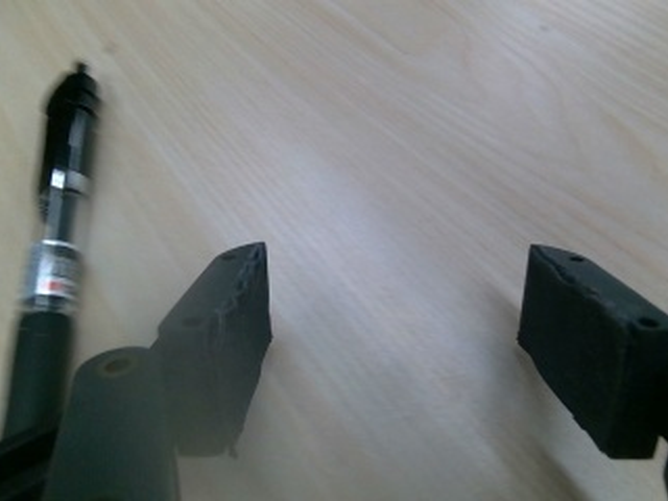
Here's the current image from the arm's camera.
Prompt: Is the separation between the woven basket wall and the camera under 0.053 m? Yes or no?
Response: I don't see the woven basket wall anywhere in the frame.

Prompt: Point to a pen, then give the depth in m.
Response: 55,241, 0.119 m

